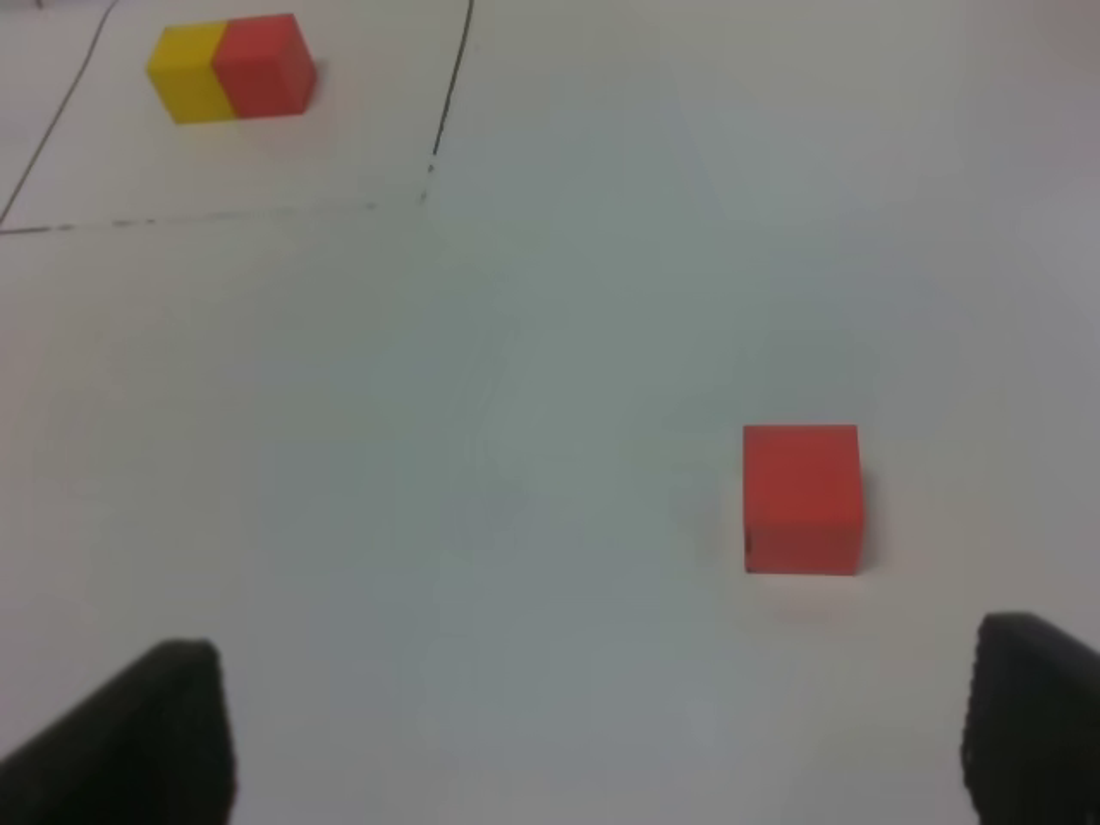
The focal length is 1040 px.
The estimated width of the red cube is 4 centimeters.
The red cube sits 35 centimeters from the camera.
